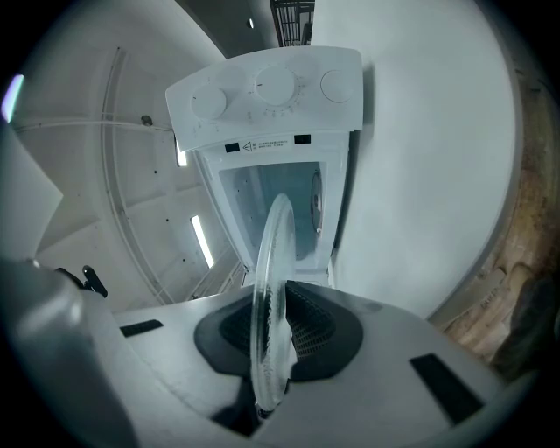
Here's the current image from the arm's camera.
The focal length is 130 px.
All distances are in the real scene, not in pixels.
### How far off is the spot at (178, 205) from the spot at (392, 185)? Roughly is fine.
348 cm.

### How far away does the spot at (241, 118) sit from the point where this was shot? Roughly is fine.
12 cm.

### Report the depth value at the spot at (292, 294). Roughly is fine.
9 cm.

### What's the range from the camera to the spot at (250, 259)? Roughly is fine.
34 cm.

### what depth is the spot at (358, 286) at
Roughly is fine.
19 cm.

